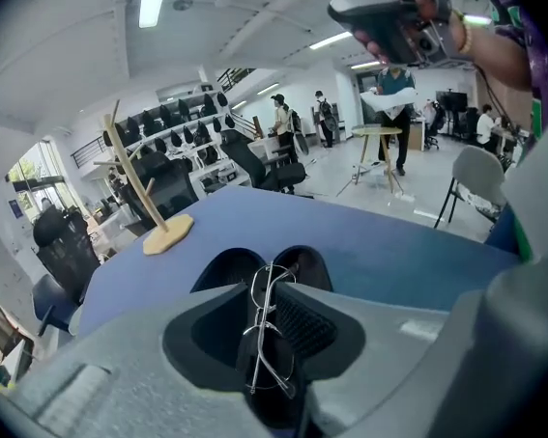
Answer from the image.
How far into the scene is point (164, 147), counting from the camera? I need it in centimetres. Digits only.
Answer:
161.8
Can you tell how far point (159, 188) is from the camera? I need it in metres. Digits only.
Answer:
0.879
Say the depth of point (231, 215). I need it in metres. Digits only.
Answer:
0.357
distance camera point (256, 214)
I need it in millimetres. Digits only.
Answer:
332
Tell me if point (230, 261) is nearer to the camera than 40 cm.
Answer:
Yes.
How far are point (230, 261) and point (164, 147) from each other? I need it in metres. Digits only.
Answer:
2.319
